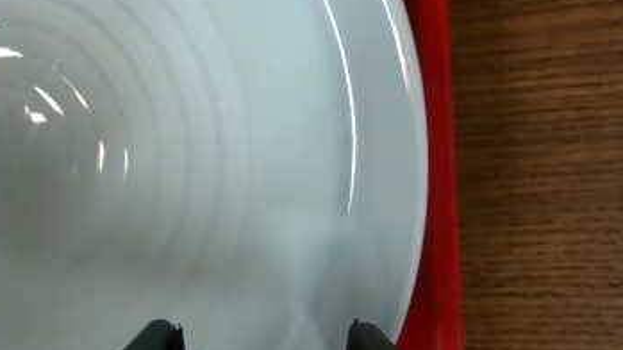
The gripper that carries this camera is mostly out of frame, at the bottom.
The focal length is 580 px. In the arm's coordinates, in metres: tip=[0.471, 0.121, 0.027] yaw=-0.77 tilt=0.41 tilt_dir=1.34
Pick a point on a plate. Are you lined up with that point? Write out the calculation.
Plate: pixel (61, 109)
Going straight down, the gripper lands at: (287, 292)
Error right in the image ≈ -0.052 m
Error up in the image ≈ 0.037 m
Image right, in the arm's axes = (cos(yaw), sin(yaw)) = (cos(-0.77), sin(-0.77)) = (0.718, -0.696)
Image up, in the arm's axes = (-sin(yaw), cos(yaw)) = (0.696, 0.718)
Move = error right * image right + error up * image up = -0.052 * (0.718, -0.696) + 0.037 * (0.696, 0.718) = (-0.012, 0.063) m
Target = tip + move = (0.471, 0.121) + (-0.012, 0.063) = (0.459, 0.184) m
Distance to move = sqrt((-0.012)^2 + 0.063^2) = 0.064 m
Lined up (within 0.02 m)? 0.064 >= 0.02, so no
